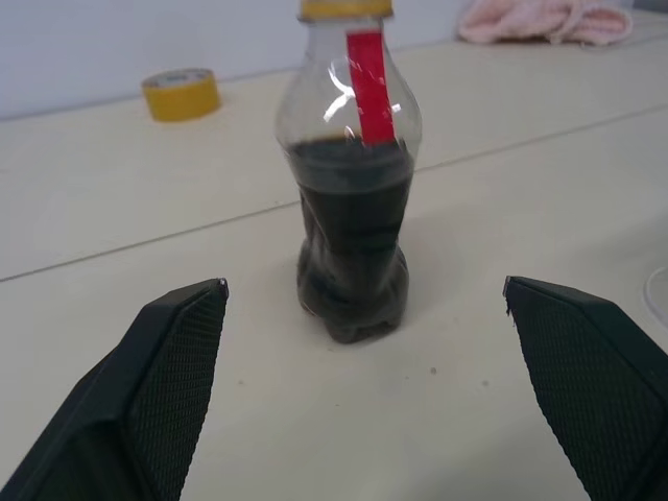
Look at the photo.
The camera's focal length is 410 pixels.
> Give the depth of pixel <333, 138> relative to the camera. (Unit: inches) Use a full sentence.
Pixel <333, 138> sits 5.0 inches from the camera.
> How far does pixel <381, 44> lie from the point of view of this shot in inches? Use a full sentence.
Pixel <381, 44> is at a depth of 4.8 inches.
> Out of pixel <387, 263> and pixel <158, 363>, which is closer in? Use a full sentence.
In this photo, of pixel <387, 263> and pixel <158, 363>, the one closer to the camera is pixel <158, 363>.
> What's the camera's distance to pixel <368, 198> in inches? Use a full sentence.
Measured from the camera, pixel <368, 198> is 5.4 inches away.
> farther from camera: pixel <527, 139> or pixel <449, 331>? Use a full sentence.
Comparing pixel <527, 139> with pixel <449, 331>, the object at greater depth is pixel <527, 139>.
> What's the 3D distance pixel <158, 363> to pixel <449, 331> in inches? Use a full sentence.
The actual distance between pixel <158, 363> and pixel <449, 331> is close to 6.1 inches.
